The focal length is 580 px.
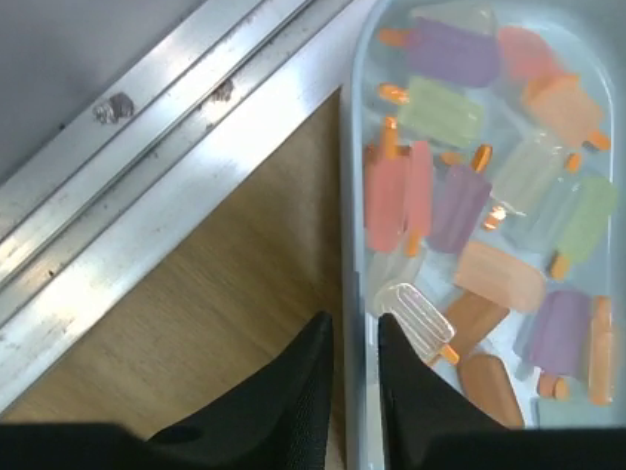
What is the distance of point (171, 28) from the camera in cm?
18.7

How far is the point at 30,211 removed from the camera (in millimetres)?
188

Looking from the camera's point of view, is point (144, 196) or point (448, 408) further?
point (144, 196)

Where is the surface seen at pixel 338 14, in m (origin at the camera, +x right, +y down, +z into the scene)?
(0.009, -0.073, 0.193)

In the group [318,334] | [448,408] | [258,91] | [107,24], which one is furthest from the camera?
[258,91]

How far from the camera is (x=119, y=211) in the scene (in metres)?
0.192

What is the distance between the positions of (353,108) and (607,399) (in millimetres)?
133

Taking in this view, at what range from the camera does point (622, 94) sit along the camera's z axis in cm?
17.8

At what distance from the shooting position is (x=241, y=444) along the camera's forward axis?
73mm

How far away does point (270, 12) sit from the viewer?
192mm

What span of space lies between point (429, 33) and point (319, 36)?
0.039m

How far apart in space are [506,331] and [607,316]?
36 millimetres

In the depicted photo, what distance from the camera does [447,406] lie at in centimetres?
8.6

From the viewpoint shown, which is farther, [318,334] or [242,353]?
[242,353]

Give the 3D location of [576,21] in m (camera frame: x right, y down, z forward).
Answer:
(0.081, -0.066, 0.173)

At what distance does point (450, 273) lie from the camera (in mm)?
181

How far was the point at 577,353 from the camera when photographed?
0.187m

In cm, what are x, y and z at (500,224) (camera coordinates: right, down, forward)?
(6.0, -0.3, 18.1)

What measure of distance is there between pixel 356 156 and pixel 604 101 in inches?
3.54

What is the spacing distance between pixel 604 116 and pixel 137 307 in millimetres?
161

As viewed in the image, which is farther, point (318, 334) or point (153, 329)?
point (153, 329)

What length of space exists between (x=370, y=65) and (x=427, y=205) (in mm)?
45

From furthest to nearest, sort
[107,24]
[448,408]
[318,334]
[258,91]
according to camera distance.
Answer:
[258,91], [107,24], [318,334], [448,408]
